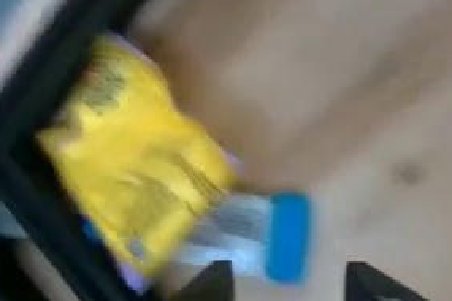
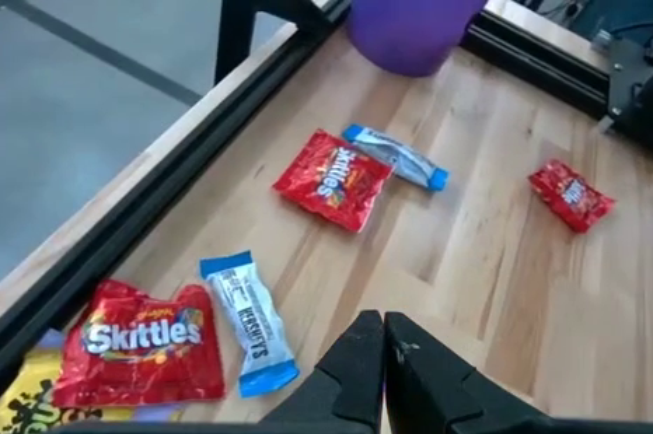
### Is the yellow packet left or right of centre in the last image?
left

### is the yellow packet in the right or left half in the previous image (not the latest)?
left

